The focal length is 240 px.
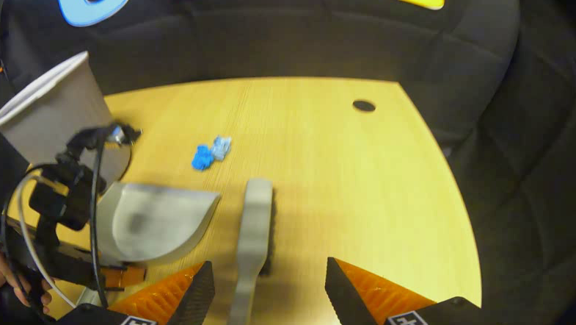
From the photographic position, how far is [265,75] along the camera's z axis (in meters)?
0.557

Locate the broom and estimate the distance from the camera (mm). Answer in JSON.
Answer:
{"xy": [254, 229], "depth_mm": 264}

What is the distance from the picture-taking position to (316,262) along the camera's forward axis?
262 millimetres

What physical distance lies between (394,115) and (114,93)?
779 mm

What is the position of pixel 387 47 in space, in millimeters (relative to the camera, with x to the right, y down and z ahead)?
(247, -313, 470)

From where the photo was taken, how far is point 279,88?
1.725 ft

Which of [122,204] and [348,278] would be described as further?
[122,204]

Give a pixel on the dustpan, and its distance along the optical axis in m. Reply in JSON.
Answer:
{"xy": [155, 222], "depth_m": 0.284}

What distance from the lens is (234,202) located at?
1.045 ft

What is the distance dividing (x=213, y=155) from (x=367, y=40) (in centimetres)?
45.0

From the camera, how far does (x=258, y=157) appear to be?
377 millimetres

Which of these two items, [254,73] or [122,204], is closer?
[122,204]

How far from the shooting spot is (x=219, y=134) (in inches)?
16.42

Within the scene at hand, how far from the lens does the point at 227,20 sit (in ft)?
1.358

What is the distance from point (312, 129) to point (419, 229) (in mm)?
263

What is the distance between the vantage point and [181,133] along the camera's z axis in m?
0.422

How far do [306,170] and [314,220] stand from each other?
0.093m

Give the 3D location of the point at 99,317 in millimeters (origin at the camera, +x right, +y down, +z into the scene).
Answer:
(-75, 73, 51)

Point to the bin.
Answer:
[48,108]

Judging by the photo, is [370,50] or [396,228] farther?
[370,50]
